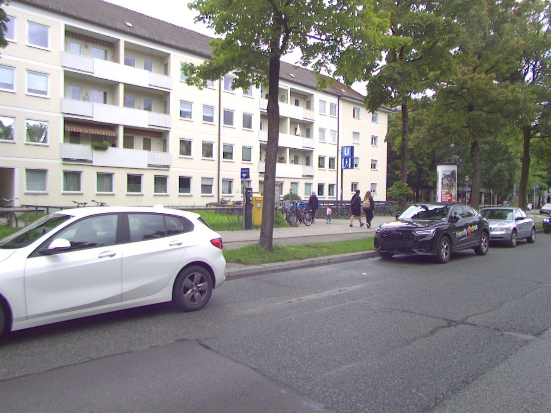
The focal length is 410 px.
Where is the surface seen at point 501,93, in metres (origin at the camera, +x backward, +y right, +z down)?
(-18.41, 9.77, -4.73)

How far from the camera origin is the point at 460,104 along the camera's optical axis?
2039cm

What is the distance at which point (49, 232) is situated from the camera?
15.1 ft

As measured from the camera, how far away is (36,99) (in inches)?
976

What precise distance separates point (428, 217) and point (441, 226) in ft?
2.86

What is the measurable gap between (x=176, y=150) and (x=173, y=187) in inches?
112

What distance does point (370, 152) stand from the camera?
5208 centimetres

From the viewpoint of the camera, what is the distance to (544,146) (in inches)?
1193

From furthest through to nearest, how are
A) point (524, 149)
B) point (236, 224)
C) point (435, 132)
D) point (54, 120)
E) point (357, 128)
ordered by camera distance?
1. point (357, 128)
2. point (524, 149)
3. point (54, 120)
4. point (435, 132)
5. point (236, 224)

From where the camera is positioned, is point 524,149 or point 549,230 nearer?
point 549,230

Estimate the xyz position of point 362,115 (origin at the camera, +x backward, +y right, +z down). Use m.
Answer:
(-50.68, 10.53, -10.57)

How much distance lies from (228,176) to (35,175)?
50.8ft

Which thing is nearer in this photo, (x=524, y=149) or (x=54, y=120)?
(x=54, y=120)

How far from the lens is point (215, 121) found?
1371 inches

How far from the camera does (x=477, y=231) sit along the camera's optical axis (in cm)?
1225

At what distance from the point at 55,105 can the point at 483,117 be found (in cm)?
2447

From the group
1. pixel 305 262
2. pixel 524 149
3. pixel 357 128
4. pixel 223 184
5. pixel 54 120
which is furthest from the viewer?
pixel 357 128

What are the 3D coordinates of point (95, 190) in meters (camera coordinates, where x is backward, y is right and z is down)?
(-27.64, -12.33, -1.02)

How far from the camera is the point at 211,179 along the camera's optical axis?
1371 inches

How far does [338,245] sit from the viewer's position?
13.0m

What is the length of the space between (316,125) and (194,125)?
15.8 m

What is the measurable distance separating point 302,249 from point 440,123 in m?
13.5

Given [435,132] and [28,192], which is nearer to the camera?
[435,132]
